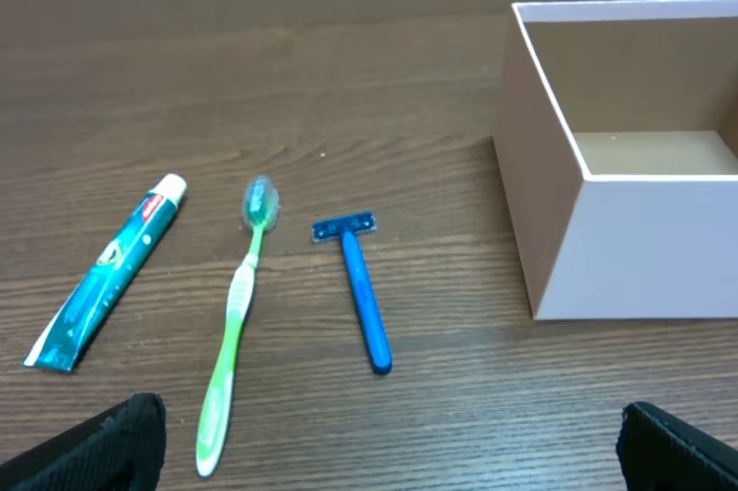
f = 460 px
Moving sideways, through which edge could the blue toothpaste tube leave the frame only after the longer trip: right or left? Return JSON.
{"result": "right"}

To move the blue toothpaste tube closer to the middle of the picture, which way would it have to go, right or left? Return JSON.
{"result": "right"}

